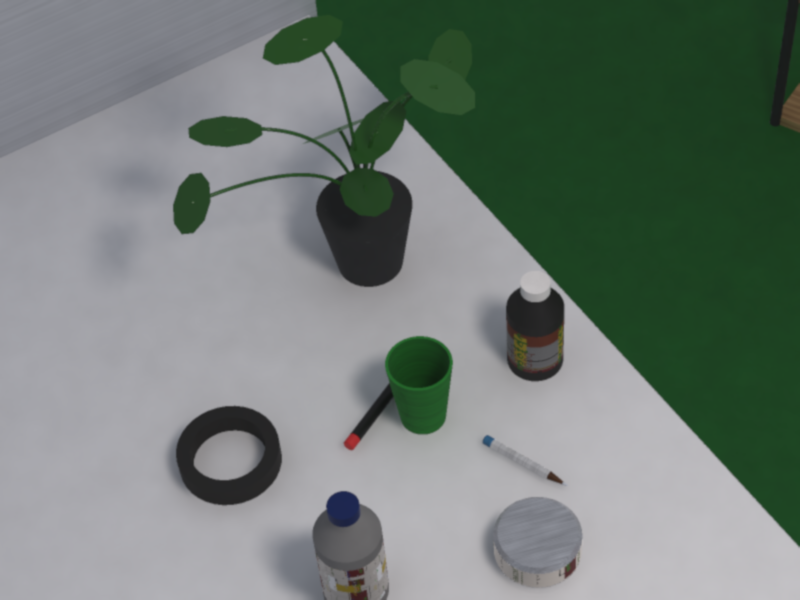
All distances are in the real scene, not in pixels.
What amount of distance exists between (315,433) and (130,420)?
19.6 cm

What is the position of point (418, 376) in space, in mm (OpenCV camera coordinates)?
(19, 78, 1784)

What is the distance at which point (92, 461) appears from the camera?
1.78 metres

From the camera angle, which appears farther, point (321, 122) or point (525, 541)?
point (321, 122)

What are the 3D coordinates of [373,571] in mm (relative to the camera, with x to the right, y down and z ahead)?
(-24, 250, 1602)

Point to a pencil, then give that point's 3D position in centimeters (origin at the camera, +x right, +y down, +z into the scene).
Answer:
[521, 459], at (12.2, 16.0, 174.4)

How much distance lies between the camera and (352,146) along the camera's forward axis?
1.79m

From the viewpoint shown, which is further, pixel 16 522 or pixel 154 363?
pixel 154 363

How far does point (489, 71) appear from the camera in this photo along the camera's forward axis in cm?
306.0

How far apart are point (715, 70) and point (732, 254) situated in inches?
16.50

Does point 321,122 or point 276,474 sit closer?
point 276,474

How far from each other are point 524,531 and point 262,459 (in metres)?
0.28

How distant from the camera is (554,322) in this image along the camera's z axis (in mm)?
1749

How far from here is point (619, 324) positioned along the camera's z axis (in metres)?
2.69

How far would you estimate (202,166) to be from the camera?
6.686 feet

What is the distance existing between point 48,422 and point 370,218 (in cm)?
39.9

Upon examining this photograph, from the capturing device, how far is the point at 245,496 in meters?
1.74

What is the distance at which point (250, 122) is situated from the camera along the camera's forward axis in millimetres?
1746
